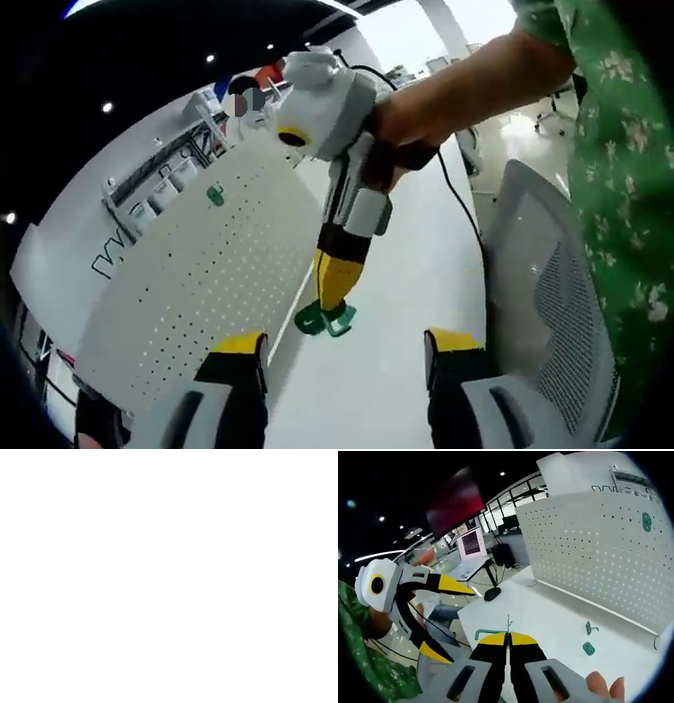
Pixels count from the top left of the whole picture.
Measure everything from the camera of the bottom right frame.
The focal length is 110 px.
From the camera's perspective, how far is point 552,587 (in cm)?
47.7

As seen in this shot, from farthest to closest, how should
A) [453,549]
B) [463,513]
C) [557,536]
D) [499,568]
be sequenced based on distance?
[453,549] > [499,568] > [463,513] > [557,536]

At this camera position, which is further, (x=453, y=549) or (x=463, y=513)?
(x=453, y=549)

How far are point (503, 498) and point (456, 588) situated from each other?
5.27 m

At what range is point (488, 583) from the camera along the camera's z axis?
2423mm

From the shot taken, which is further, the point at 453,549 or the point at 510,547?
the point at 453,549

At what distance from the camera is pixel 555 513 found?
27.6cm

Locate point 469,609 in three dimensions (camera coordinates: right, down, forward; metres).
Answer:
(-0.200, 0.148, 0.534)

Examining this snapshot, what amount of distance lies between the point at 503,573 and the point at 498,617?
213.7 centimetres

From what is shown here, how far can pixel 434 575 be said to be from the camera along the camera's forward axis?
0.419ft

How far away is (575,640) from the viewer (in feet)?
0.81

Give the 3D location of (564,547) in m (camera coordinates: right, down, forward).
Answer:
(0.188, -0.111, 0.326)

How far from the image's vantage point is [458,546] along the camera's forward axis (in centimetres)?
87.5

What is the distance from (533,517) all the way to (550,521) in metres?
0.07

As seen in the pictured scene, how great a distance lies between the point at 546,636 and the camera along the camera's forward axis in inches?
11.86

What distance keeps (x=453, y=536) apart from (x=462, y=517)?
492.2 cm

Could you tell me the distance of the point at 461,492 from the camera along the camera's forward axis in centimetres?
45.0
